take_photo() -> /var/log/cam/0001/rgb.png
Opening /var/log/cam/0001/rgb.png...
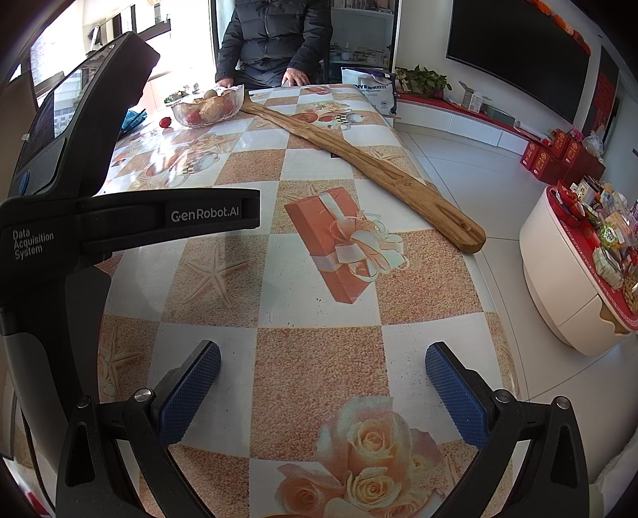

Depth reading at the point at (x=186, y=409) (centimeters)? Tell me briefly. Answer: It's 6.8 centimetres away.
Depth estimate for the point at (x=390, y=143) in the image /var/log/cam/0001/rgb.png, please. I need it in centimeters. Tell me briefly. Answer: Maybe 23.9 centimetres.
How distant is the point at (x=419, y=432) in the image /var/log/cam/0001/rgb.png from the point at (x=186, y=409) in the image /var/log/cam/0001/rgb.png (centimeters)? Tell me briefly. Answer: Around 9.7 centimetres, point to point.
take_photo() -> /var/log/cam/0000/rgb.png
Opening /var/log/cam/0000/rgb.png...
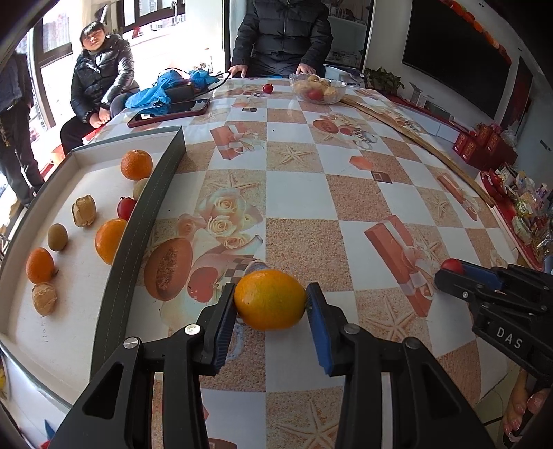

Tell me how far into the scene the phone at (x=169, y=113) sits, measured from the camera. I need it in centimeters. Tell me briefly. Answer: Maybe 30.5 centimetres.
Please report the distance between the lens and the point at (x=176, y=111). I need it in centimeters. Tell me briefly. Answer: Around 31.2 centimetres.
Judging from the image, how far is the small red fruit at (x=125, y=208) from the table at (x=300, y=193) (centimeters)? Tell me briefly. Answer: It's about 16.2 centimetres.
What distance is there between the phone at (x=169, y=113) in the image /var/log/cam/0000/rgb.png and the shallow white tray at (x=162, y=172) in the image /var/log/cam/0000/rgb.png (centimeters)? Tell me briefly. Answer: It's about 22.0 centimetres.
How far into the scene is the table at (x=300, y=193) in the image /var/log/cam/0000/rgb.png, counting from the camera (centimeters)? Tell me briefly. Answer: About 19.7 centimetres.
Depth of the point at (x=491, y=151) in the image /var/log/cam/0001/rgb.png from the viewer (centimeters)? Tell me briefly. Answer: Somewhere near 158.7 centimetres.
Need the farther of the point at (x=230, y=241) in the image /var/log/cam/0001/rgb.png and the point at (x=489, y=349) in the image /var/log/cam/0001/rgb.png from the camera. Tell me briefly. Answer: My answer is the point at (x=230, y=241) in the image /var/log/cam/0001/rgb.png.
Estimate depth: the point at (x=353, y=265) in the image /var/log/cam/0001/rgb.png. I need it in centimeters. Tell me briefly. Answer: About 14.4 centimetres from the camera.
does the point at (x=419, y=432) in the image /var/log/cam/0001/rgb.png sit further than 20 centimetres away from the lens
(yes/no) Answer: no
